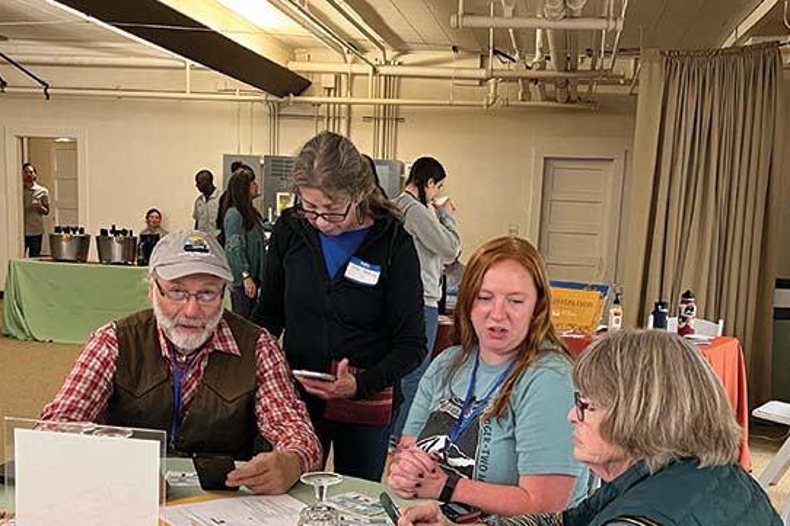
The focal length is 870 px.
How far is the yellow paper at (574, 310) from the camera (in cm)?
493.4
